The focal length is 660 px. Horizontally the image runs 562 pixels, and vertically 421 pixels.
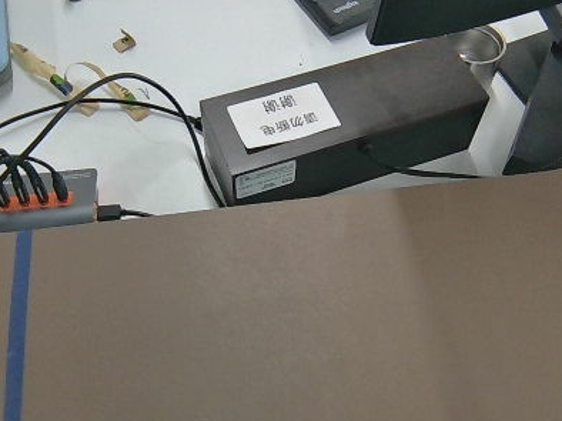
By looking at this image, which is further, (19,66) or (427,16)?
(19,66)

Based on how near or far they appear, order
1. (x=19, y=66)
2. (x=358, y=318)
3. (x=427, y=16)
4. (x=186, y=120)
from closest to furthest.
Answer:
(x=358, y=318) → (x=427, y=16) → (x=186, y=120) → (x=19, y=66)

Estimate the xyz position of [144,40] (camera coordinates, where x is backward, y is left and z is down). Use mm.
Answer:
(-668, 135, -169)

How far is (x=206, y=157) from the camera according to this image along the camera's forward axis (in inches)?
23.31

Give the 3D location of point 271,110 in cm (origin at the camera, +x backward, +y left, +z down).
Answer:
(-53.3, 0.7, -8.0)

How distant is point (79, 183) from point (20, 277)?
0.149 m

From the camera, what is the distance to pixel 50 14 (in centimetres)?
68.3

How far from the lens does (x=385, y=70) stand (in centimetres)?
56.2

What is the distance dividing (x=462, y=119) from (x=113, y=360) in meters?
0.345

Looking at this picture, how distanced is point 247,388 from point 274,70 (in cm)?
36.5

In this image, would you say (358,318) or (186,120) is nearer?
(358,318)

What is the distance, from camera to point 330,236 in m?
0.431

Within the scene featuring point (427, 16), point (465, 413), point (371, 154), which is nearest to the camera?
point (465, 413)

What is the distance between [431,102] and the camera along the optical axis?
0.544 m

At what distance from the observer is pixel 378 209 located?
0.443 m

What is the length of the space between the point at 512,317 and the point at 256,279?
161 mm

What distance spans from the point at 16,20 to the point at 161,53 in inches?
6.09

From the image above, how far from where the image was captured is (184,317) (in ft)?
1.306

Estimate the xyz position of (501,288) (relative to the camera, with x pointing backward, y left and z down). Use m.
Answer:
(-0.413, -0.139, 0.050)

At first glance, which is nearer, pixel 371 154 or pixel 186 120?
pixel 371 154

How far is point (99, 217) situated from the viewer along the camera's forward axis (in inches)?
20.74

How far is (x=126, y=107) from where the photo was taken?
0.619 meters

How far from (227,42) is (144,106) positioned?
115mm
